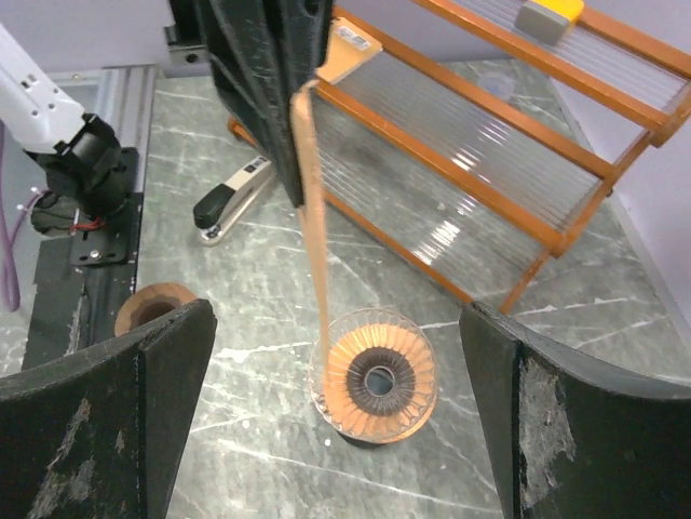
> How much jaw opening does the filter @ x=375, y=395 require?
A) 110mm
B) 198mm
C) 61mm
A
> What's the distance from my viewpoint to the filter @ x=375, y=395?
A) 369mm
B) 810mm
A
